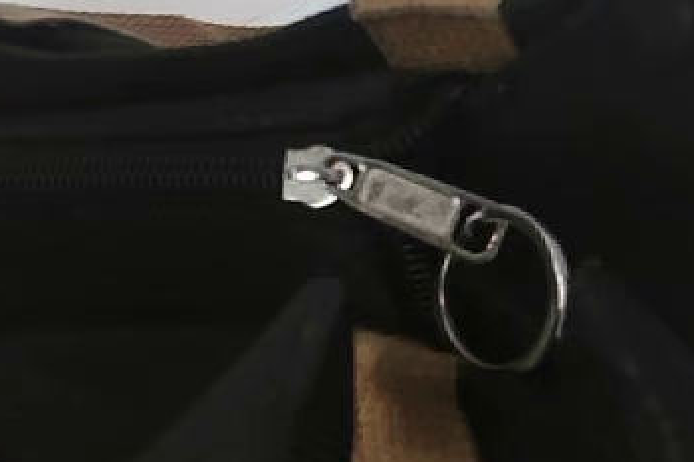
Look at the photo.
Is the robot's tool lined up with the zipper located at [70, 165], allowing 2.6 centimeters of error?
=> No
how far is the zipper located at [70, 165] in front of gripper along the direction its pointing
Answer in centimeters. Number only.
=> 2.9
